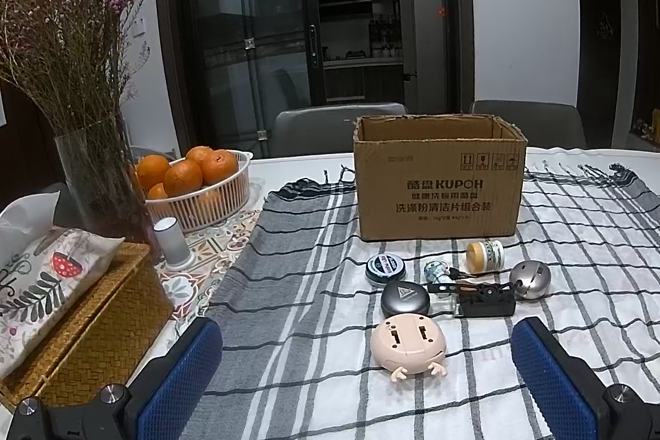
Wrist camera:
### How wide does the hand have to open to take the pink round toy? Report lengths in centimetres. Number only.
6.7

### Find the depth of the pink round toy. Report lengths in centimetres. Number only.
29.7

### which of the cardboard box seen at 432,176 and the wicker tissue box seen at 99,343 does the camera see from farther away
cardboard box

